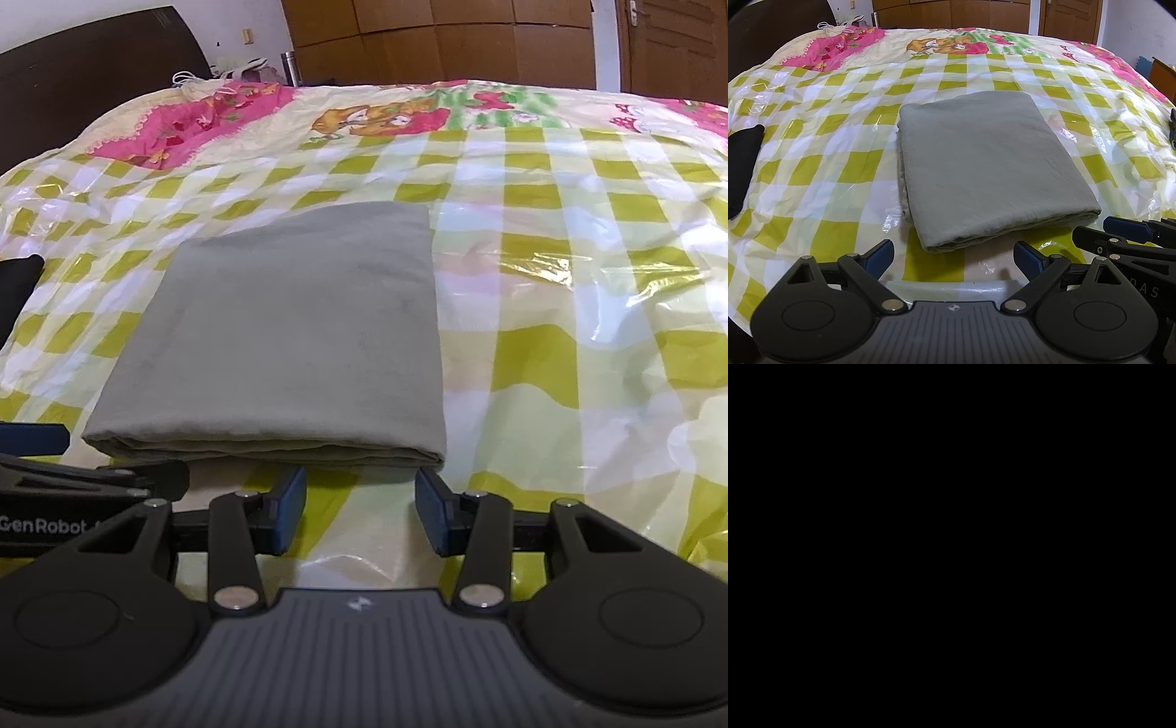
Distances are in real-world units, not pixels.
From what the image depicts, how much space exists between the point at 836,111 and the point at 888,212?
290mm

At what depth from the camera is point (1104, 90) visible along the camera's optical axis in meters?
0.38

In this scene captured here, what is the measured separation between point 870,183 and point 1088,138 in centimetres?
32.6

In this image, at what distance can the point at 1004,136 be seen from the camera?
0.715 ft

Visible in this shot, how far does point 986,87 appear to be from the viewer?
1.197 feet

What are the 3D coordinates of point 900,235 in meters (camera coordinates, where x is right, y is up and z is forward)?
(-0.051, -0.039, 0.193)

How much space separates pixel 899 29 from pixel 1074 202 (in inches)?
52.48

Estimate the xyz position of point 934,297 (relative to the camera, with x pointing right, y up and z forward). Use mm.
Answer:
(-14, -77, 143)

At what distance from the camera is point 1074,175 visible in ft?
0.64

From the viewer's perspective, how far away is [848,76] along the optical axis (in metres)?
0.46

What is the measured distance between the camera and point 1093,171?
0.769 ft

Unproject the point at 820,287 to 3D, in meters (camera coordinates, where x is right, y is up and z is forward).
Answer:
(-0.049, -0.034, 0.060)

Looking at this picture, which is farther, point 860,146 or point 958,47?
point 958,47

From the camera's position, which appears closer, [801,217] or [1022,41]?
[801,217]

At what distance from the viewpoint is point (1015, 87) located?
37.0 cm

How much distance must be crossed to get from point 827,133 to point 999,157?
297 mm

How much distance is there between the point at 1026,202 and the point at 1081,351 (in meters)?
0.14

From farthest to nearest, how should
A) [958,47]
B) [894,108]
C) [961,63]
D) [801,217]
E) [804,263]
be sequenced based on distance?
1. [958,47]
2. [961,63]
3. [894,108]
4. [801,217]
5. [804,263]

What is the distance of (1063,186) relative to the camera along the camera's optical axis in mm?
182

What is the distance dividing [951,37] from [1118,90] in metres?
0.68

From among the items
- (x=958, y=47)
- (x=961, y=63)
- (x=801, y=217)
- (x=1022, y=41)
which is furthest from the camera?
(x=1022, y=41)

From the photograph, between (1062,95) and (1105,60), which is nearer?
(1062,95)

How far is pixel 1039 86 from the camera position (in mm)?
380
